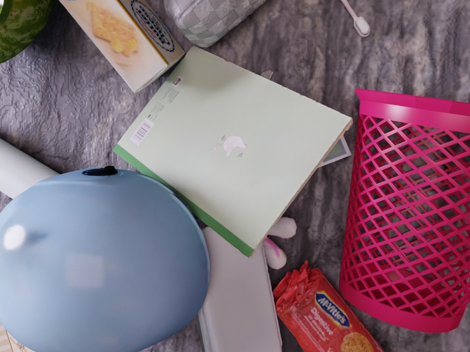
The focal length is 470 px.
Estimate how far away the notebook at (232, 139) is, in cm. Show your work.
Edge pixels: (161, 84), (301, 190)
Actual size ≈ 20.8 cm
Size in pixels = √((301 − 161)² + (190 − 84)²) = 176 px
Distance = focal length × actual size / size in pixels = 470 × 20.8 / 176 = 55.5 cm
